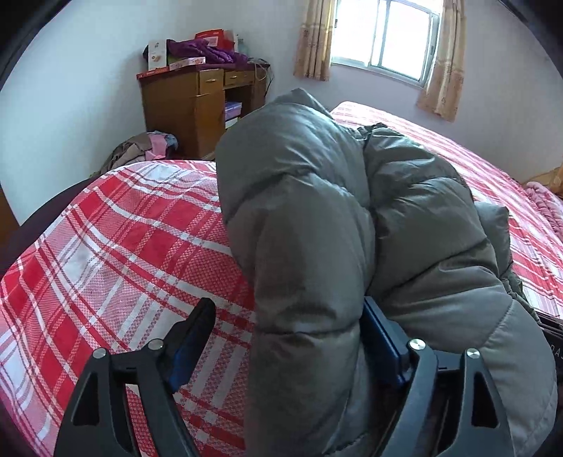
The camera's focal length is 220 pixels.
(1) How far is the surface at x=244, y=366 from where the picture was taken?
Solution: About 4.2 inches.
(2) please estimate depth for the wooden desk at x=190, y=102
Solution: About 41.1 inches.
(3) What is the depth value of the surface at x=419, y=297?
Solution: About 3.9 inches.
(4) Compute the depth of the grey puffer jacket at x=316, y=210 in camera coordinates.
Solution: About 3.3 inches.
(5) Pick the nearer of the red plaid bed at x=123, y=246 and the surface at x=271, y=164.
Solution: The surface at x=271, y=164.
